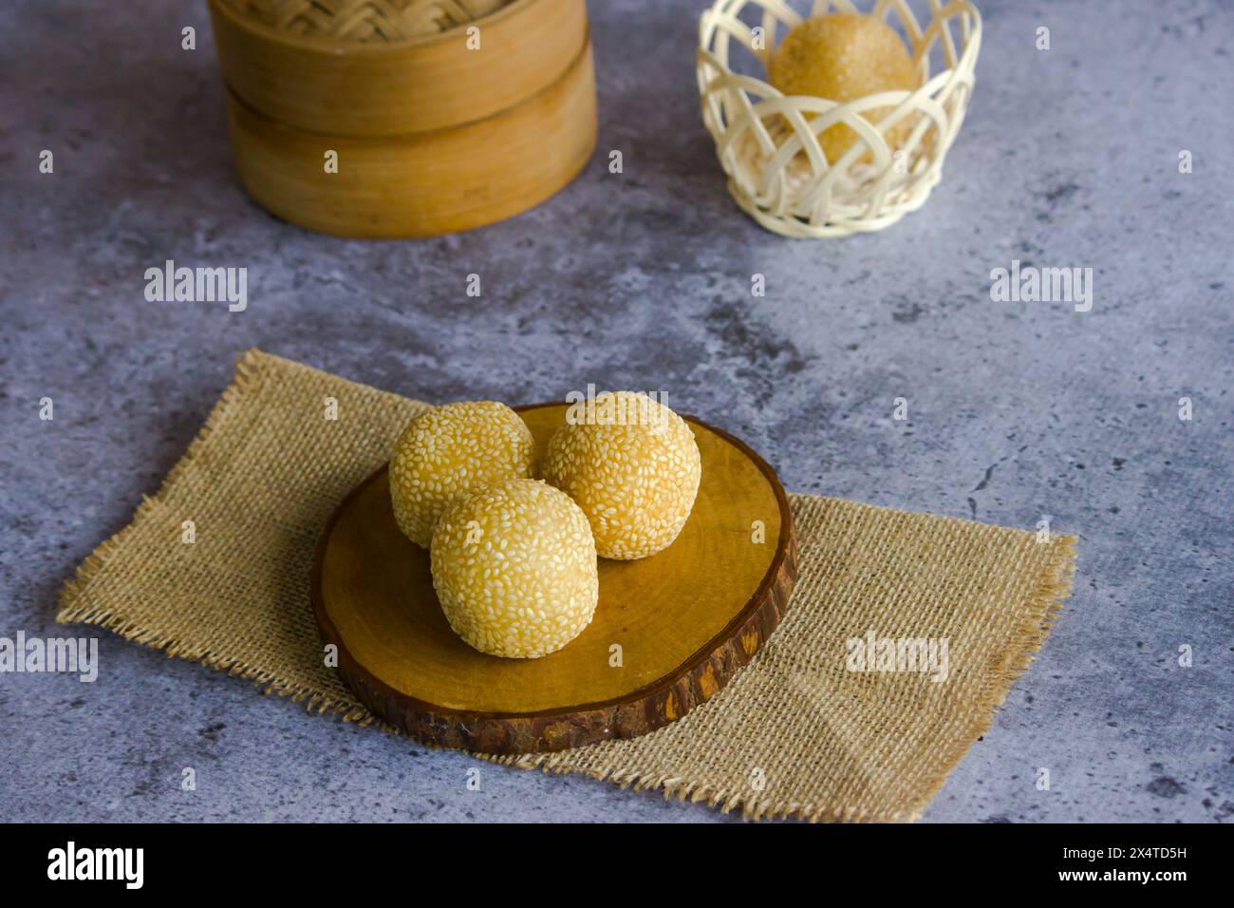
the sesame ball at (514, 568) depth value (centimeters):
60.8
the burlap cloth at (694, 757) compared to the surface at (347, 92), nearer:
burlap cloth at (694, 757)
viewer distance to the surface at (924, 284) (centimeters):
81.9
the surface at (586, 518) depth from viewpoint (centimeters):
63.5
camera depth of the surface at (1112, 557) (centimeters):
69.2
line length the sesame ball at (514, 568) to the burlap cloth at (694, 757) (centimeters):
7.7
